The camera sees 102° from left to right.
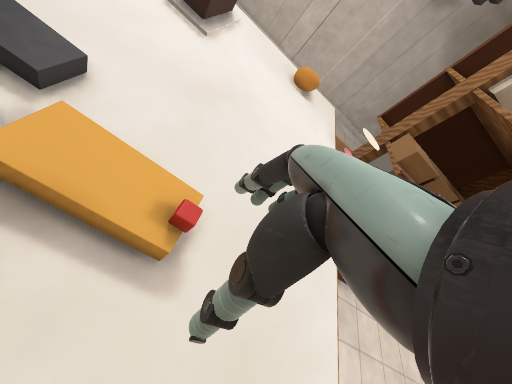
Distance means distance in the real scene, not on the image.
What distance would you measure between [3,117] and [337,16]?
3987 millimetres

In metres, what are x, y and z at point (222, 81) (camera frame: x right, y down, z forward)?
(-0.102, -0.336, 0.635)

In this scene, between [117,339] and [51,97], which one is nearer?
[117,339]

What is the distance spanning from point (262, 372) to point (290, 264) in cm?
35.2

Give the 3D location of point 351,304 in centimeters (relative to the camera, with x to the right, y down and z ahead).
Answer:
(80.5, 94.8, 175.7)

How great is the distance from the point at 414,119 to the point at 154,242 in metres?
1.421

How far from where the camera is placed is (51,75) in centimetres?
31.5

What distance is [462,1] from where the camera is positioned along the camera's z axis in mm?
2639

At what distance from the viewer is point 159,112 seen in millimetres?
435

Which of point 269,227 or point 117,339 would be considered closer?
point 269,227

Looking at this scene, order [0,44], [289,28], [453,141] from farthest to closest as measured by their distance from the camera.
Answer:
[289,28]
[453,141]
[0,44]

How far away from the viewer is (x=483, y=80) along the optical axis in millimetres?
949

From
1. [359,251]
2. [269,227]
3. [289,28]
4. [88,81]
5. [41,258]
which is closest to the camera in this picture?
[359,251]

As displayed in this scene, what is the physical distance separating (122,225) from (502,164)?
7.367ft

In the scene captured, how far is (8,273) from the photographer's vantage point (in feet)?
0.715

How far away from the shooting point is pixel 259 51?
93.0 cm

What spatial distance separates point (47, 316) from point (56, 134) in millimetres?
209

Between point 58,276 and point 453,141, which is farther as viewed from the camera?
point 453,141

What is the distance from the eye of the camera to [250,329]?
343 millimetres

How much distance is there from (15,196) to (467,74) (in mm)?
1866

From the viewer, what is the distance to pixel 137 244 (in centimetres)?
28.3

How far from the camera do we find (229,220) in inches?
16.42

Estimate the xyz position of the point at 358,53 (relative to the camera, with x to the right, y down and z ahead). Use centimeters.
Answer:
(160.4, -216.7, 326.2)
